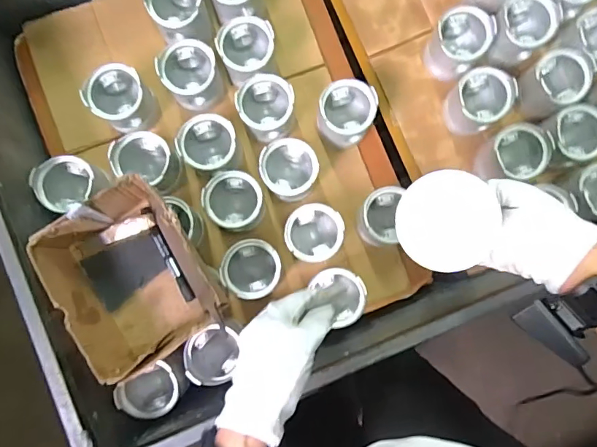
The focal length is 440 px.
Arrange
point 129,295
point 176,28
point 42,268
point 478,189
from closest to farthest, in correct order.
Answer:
point 478,189 < point 42,268 < point 129,295 < point 176,28

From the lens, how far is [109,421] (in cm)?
57.8

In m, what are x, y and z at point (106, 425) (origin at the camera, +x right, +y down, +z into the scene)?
(-0.246, 0.261, 0.572)

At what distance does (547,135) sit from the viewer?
643 mm

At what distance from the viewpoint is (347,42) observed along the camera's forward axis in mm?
770

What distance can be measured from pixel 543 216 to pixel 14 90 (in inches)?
31.28

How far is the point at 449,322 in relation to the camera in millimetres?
543

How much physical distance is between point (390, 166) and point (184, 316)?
0.401 meters

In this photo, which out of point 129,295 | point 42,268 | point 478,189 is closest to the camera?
point 478,189

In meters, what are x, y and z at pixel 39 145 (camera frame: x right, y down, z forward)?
(-0.425, -0.127, 0.756)

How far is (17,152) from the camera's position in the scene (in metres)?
0.682

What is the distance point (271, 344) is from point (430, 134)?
50.5 cm

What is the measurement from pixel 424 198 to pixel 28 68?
713mm

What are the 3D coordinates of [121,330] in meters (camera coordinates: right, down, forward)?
(-0.244, 0.150, 0.619)

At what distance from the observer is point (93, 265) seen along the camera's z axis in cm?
62.5

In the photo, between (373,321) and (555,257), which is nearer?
(555,257)

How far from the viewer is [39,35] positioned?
2.533ft

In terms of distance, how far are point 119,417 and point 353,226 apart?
439 millimetres

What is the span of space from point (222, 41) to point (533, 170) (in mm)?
501

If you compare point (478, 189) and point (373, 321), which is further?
point (373, 321)

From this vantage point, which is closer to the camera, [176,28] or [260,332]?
[260,332]

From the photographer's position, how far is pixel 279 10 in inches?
29.98

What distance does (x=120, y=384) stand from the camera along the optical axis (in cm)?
52.7
